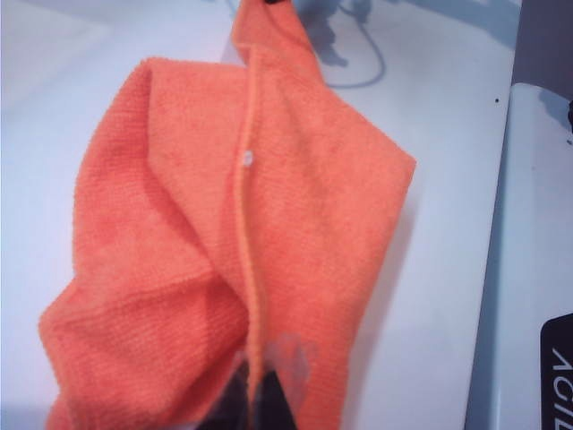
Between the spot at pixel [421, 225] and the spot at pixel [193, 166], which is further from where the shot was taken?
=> spot at pixel [421, 225]
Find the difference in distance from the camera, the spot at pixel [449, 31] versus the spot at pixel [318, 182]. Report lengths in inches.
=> 8.9
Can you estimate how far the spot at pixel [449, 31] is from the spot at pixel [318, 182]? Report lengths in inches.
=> 12.2
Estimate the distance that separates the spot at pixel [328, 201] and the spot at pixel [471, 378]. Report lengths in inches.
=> 4.5
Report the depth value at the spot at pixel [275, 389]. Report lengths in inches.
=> 3.4
